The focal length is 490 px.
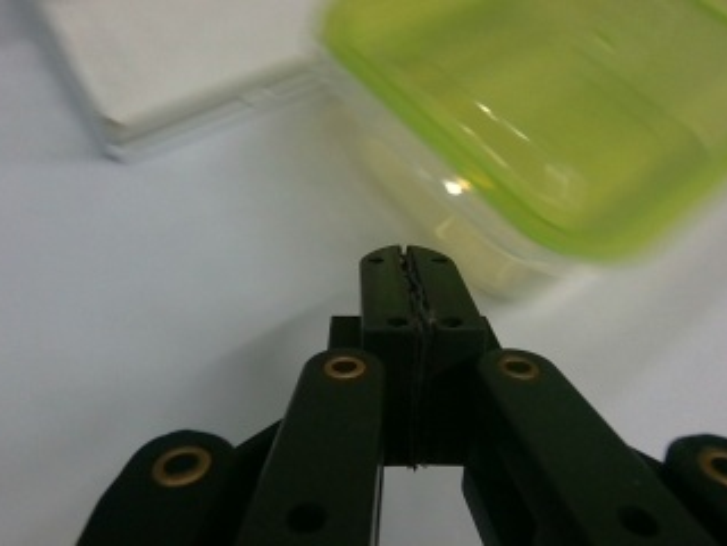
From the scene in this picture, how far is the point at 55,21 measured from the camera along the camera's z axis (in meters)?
0.179

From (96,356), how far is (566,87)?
0.570ft

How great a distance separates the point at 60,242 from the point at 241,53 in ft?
0.299

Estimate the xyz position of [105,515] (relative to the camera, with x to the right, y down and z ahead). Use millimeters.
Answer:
(-27, 25, 50)

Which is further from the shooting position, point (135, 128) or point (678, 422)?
point (135, 128)

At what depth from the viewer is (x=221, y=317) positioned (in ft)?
0.466

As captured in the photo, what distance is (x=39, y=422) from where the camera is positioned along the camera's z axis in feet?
0.407

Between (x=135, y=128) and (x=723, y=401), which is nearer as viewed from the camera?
(x=723, y=401)

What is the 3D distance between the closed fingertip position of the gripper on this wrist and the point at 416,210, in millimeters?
61

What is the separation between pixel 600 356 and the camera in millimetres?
145

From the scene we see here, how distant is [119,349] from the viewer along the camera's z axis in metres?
0.135

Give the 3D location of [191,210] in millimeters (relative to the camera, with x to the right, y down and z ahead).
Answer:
(-56, -20, 160)

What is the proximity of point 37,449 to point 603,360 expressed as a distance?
15.4 cm

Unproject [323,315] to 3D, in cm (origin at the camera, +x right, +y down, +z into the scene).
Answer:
(-1.2, 1.2, 14.5)

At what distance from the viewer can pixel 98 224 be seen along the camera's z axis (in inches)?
6.08

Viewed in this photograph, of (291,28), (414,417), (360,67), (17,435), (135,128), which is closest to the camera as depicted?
(414,417)

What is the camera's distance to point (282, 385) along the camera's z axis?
134 mm

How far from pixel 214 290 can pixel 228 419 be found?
0.128 feet

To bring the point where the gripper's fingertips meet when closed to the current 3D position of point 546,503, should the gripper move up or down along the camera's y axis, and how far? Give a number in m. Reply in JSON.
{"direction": "down", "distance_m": 0.018}

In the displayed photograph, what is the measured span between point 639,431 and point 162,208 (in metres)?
0.156

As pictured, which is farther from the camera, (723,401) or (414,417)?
(723,401)

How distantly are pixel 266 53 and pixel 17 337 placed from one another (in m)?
0.125

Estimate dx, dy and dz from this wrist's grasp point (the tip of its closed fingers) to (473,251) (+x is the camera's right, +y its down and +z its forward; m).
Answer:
(0.027, -0.014, 0.042)

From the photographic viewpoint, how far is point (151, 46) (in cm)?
17.7

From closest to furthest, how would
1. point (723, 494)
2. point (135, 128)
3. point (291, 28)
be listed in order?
point (723, 494) < point (135, 128) < point (291, 28)

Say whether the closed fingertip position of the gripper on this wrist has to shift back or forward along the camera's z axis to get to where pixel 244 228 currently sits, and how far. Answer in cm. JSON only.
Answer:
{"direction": "forward", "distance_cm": 4.4}

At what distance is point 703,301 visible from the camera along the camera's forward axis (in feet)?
0.512
